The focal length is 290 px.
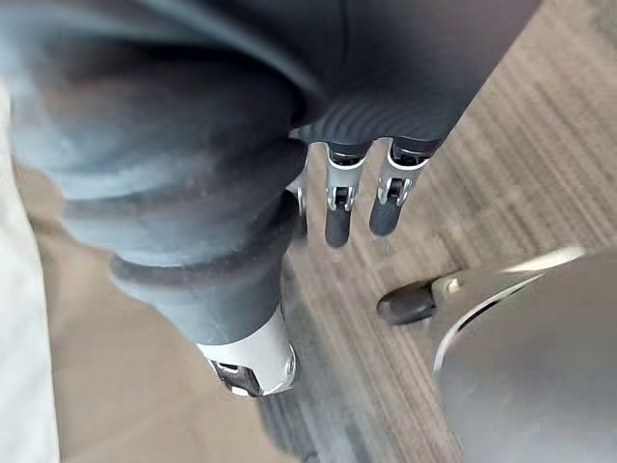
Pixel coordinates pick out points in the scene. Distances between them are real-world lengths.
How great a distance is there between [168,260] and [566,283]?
16.4 centimetres

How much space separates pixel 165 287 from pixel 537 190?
603 mm

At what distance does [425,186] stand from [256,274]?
55.2 centimetres

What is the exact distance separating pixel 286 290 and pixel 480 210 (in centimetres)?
40.1

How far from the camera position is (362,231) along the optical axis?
1.919 ft

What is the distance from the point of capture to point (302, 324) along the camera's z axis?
1.995ft

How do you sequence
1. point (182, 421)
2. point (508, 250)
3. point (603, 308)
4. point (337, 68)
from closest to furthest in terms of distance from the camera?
1. point (337, 68)
2. point (603, 308)
3. point (182, 421)
4. point (508, 250)

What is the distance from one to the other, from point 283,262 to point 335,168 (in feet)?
1.67

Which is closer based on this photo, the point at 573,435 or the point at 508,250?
the point at 573,435

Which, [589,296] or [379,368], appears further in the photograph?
[379,368]

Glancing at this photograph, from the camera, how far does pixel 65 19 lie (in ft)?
0.11

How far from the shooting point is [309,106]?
64 mm

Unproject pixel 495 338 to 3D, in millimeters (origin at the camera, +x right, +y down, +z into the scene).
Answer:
(95, 47, 143)

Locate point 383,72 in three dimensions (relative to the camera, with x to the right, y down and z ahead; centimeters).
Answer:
(1.8, -3.8, 6.4)

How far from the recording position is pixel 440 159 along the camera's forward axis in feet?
1.78

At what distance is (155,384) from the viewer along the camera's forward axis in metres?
0.29

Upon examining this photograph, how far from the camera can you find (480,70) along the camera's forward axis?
0.223 feet

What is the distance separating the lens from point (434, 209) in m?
0.54

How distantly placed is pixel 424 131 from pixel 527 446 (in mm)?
120

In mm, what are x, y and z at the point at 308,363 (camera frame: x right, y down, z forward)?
(12, 245, 593)

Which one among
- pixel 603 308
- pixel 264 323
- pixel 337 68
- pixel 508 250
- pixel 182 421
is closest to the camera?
pixel 337 68

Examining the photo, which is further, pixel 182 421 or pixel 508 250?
pixel 508 250

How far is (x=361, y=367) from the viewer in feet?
1.82
